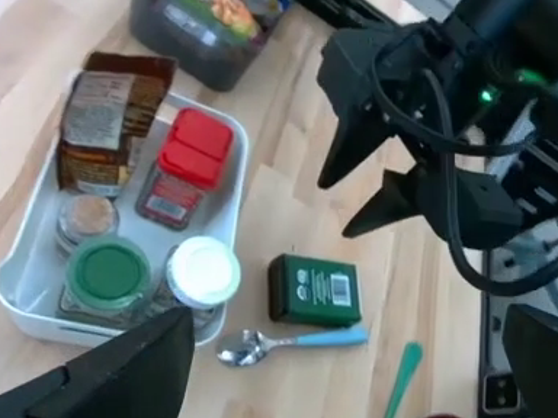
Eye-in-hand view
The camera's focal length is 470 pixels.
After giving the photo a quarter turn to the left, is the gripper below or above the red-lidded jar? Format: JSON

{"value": "above"}

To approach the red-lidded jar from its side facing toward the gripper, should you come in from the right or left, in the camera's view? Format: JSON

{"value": "right"}

